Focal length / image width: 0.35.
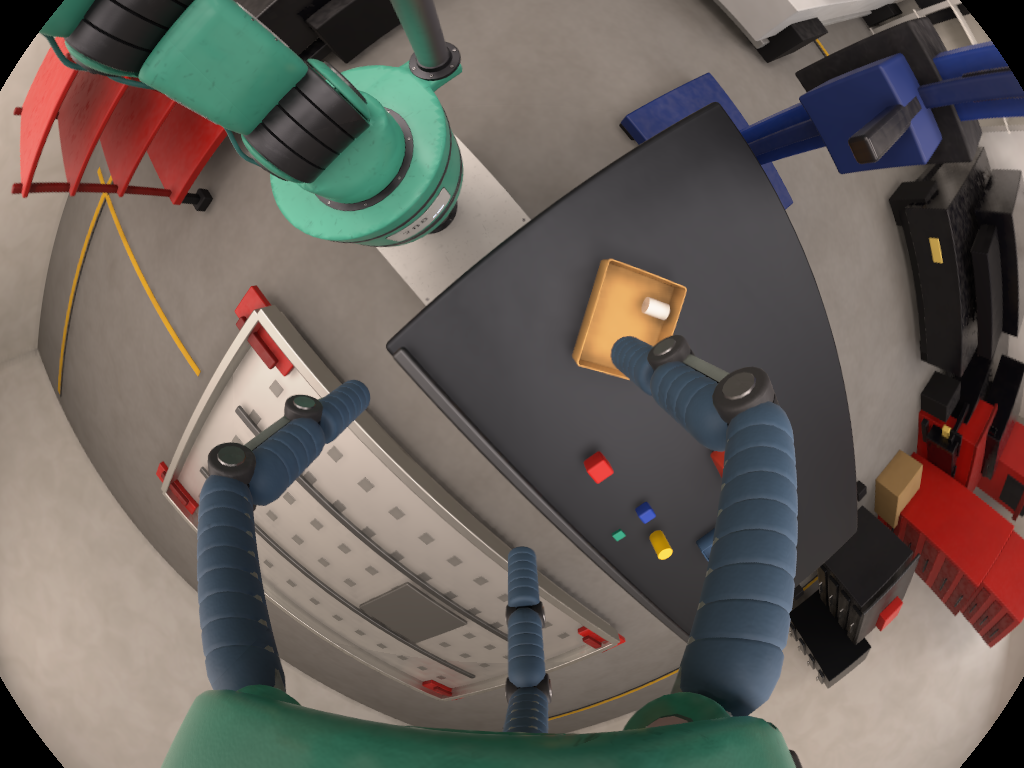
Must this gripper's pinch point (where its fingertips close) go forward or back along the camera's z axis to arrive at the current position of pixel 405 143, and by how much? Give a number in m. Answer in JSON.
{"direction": "forward", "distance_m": 0.302}

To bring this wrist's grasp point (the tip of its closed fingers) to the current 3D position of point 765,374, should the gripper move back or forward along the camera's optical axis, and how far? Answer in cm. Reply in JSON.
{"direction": "back", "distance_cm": 9.9}

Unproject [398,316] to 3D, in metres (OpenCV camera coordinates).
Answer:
(-0.519, -0.309, 1.551)

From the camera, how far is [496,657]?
224.0cm

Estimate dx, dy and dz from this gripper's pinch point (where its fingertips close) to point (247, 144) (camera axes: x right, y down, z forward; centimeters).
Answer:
(-29.1, -29.7, 9.0)

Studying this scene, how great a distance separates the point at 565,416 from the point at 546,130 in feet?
4.25

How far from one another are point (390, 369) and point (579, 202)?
1.25m

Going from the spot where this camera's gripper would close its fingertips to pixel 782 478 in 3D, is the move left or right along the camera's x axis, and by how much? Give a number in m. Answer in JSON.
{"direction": "right", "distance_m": 0.053}

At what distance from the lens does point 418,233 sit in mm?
692

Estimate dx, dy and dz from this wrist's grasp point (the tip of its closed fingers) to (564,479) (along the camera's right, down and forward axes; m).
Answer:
(0.135, 0.205, 0.682)

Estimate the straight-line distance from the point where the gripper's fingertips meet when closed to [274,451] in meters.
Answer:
0.10

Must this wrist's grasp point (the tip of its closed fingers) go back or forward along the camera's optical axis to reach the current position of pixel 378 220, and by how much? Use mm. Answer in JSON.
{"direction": "forward", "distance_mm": 343}

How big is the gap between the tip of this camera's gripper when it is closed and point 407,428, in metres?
1.66

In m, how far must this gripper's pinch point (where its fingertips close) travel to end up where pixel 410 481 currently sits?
1.52

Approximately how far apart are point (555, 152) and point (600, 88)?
432 millimetres

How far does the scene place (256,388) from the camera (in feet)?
4.95

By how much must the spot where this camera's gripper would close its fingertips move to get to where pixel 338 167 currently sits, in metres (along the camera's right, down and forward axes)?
(-0.236, -0.331, 0.226)

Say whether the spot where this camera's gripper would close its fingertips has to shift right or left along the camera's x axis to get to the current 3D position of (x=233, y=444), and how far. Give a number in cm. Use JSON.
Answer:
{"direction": "left", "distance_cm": 7.4}

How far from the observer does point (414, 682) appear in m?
2.35

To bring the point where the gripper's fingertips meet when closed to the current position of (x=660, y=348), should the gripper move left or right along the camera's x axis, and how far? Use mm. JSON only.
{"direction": "right", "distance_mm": 54}
